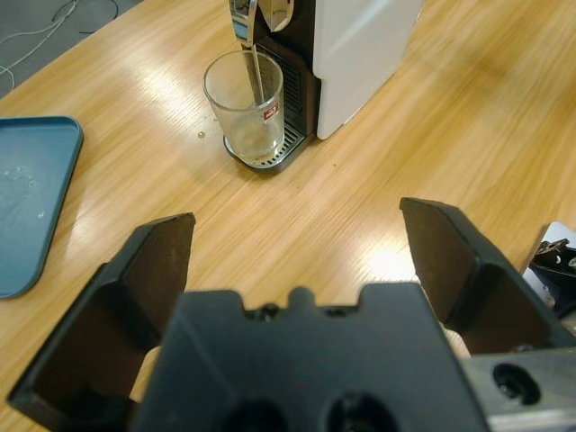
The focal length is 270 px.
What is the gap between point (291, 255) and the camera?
30.2 centimetres

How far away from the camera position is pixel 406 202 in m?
0.12

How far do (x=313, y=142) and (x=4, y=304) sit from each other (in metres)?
0.40

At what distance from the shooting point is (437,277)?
0.306ft

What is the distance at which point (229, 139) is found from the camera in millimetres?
291

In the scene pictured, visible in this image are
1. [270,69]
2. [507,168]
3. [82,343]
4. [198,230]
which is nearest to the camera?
[82,343]

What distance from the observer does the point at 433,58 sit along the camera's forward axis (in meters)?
0.40

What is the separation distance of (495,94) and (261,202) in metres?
0.37

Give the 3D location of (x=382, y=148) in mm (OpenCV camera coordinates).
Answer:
(116, -110, 348)

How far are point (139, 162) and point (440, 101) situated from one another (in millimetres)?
414

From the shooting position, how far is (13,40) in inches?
59.51

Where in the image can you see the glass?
(245, 103)

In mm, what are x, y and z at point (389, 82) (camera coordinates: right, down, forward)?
(137, -218, 385)

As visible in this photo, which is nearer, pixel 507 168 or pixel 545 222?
pixel 545 222

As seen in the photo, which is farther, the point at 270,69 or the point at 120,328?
the point at 270,69

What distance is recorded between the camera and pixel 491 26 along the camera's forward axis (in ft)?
1.40

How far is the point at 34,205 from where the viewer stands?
318mm

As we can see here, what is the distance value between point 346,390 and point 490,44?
57.4cm
